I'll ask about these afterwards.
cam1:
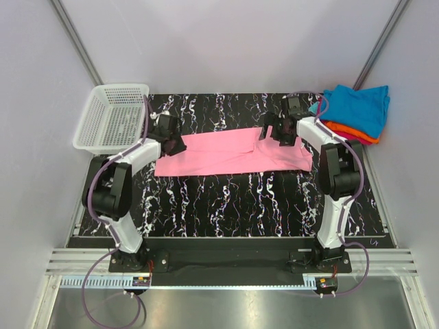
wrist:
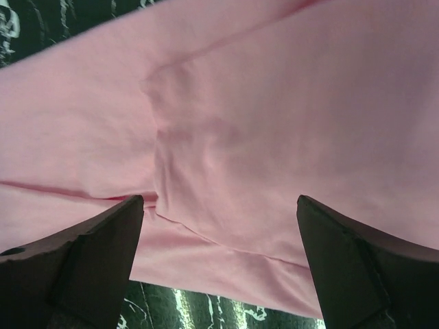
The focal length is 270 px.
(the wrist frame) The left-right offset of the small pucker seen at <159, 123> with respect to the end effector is 0.043m left.
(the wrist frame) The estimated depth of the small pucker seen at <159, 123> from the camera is 0.194m.
